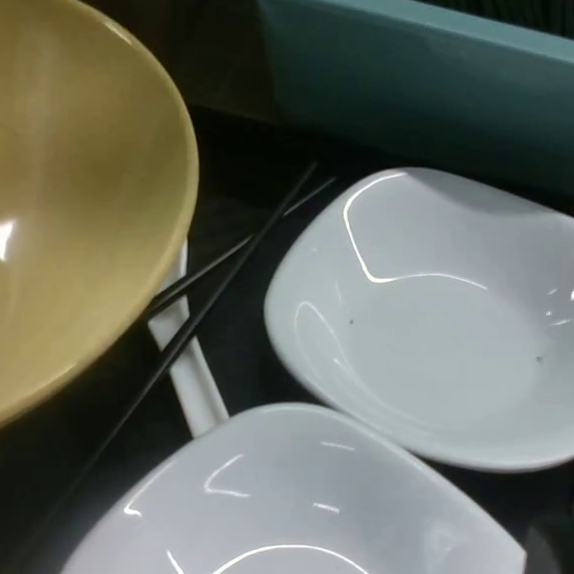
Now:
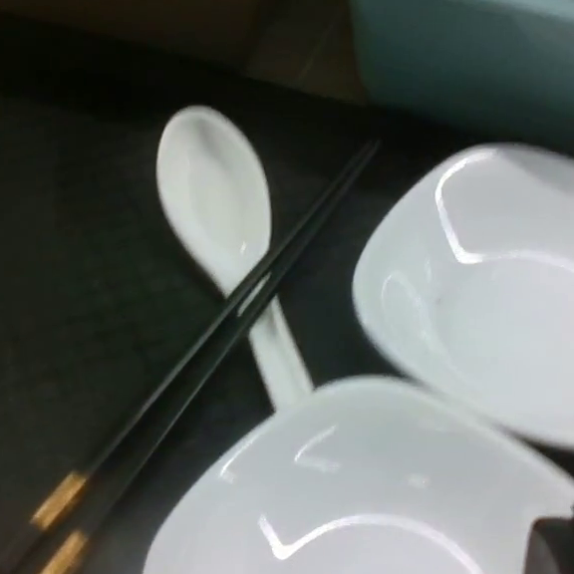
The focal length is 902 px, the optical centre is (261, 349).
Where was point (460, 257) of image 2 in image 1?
[371, 277]
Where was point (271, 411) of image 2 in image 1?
[185, 439]
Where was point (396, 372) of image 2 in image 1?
[310, 397]
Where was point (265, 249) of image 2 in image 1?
[181, 275]
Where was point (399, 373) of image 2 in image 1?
[313, 398]
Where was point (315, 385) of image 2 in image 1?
[229, 411]
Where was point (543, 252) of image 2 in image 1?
[453, 272]
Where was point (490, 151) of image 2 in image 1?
[400, 175]
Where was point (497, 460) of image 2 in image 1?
[406, 484]
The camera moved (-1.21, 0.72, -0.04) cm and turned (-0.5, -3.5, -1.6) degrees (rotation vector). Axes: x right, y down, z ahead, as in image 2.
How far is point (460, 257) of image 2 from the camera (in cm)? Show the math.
Match in image 1: (371, 277)
Lens distortion: small
Corrected for the turn = (371, 277) rotated by (0.5, 3.5, 1.6) degrees = (430, 272)
Disparity in x = 430 - 460 = -30 px
Pixels from centre = 430 - 261 = 169 px
Depth = (focal length · move right - pixels from centre · move ahead) / disparity = (902 · (-1.21) - 169 · (-0.04)) / (-30) = (-1091.42 - (-6.76)) / (-30) = -1084.66 / (-30) = 36.2 cm
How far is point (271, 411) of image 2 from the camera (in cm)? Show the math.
Match in image 1: (185, 439)
Lens distortion: small
Corrected for the turn = (185, 439) rotated by (0.5, 3.5, 1.6) degrees = (238, 429)
Disparity in x = 238 - 271 = -33 px
Pixels from centre = 238 - 261 = -23 px
Depth = (focal length · move right - pixels from centre · move ahead) / disparity = (902 · (-1.21) - (-23) · (-0.04)) / (-33) = (-1091.42 - 0.92) / (-33) = -1092.34 / (-33) = 33.1 cm
